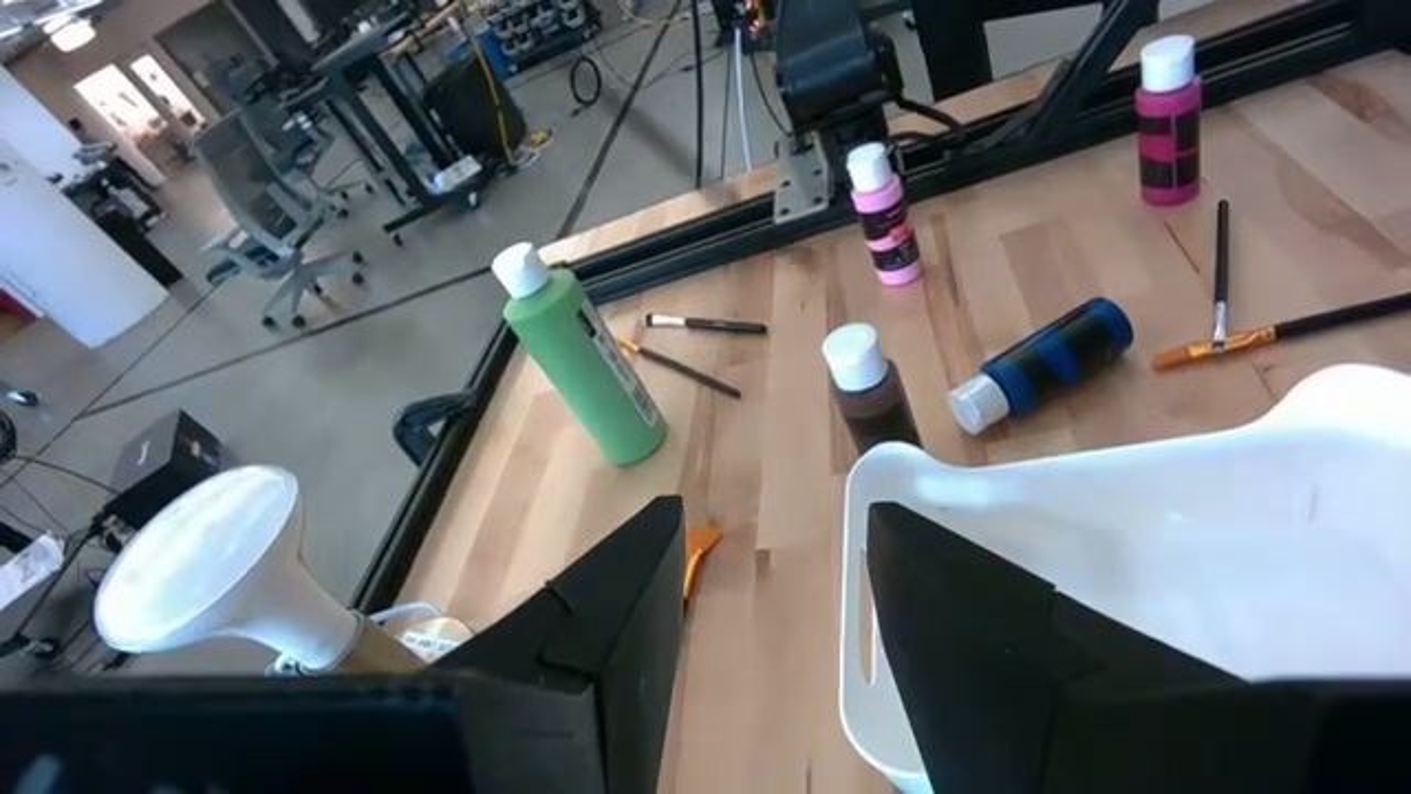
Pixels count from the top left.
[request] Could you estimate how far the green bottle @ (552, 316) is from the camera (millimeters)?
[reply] 422 mm
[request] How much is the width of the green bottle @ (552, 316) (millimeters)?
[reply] 47 mm
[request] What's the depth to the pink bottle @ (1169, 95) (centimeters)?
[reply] 41.9 cm
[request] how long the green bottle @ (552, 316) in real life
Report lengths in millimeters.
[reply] 163 mm
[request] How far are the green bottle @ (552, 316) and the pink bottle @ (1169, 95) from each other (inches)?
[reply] 15.3 in
